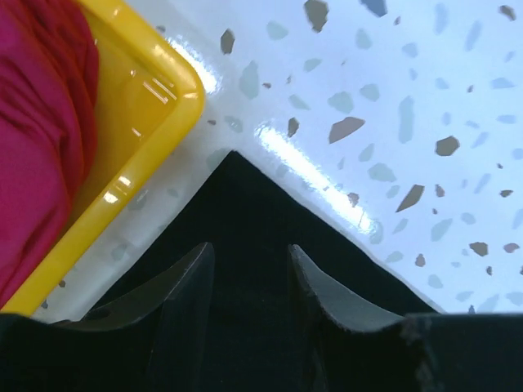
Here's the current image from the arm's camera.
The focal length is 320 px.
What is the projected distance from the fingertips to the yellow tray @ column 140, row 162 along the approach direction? 2.5 centimetres.
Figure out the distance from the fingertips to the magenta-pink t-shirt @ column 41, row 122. 10.7 centimetres.
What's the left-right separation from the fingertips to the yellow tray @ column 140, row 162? Left by 4.8 centimetres.
